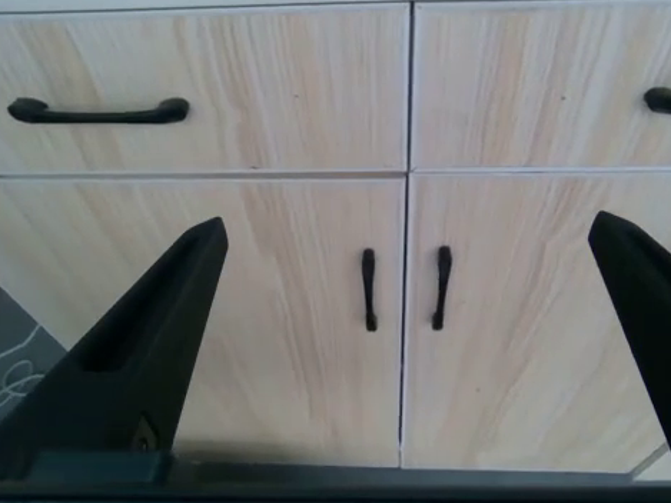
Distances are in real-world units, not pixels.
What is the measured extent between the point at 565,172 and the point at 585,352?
11.37 inches

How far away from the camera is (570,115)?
11.71 inches

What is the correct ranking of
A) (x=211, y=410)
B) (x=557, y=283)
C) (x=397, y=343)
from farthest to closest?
(x=211, y=410) > (x=397, y=343) > (x=557, y=283)

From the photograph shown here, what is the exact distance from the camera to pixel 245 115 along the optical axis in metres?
0.320

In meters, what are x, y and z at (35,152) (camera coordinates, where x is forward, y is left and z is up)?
(0.363, 0.218, 0.073)

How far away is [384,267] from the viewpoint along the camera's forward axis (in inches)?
17.08

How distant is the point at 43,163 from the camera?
1.216 ft

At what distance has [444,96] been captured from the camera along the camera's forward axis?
0.973 feet

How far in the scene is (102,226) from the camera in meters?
0.421

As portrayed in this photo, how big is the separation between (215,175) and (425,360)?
1.123 ft

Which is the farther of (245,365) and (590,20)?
(245,365)

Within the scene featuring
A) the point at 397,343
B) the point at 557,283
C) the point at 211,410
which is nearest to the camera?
the point at 557,283

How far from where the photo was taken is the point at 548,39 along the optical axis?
0.866 ft

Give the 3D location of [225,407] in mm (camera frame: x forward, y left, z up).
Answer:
(733, 164, -238)

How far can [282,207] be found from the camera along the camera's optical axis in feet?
1.258

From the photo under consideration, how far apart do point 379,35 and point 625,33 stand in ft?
0.473

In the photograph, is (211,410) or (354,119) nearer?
(354,119)

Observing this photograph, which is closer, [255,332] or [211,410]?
[255,332]

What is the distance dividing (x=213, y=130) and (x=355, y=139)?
3.86 inches

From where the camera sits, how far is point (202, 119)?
327mm

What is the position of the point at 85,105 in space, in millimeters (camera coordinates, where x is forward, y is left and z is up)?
(330, 166, 99)

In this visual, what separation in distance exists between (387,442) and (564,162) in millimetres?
621

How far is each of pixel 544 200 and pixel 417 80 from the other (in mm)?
145
